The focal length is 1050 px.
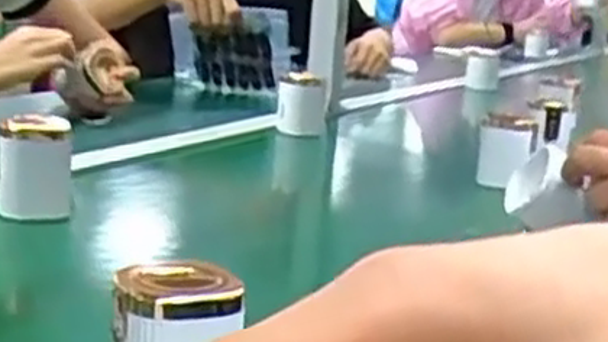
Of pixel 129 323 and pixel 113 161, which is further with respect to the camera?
pixel 113 161

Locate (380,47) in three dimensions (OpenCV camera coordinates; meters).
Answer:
(0.140, -0.226, 1.932)

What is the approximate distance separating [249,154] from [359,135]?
26.2cm

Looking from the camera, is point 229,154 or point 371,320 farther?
point 229,154

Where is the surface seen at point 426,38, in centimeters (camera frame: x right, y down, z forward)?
(30.2, -32.5, 259.1)

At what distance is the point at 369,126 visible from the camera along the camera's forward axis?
145.6 cm

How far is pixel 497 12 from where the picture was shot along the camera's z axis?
9.140ft

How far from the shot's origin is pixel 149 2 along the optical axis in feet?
5.173

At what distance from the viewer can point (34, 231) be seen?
2.591 ft

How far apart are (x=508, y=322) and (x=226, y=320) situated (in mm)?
258

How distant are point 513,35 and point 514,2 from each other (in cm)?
24.7

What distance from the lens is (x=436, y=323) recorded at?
20.2 centimetres

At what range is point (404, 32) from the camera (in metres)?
2.612

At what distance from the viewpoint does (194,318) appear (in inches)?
17.40

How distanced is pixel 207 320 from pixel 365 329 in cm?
25.5

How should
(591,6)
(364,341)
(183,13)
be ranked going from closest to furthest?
(364,341) → (183,13) → (591,6)

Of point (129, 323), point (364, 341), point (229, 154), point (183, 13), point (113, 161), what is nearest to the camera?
point (364, 341)

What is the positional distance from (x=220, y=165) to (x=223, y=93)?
1.323 feet

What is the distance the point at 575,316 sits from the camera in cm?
21.1

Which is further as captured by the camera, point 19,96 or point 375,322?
point 19,96

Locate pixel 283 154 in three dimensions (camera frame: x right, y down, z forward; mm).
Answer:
(-24, -19, 1210)

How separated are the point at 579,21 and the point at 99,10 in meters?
1.669

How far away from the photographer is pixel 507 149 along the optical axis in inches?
40.79
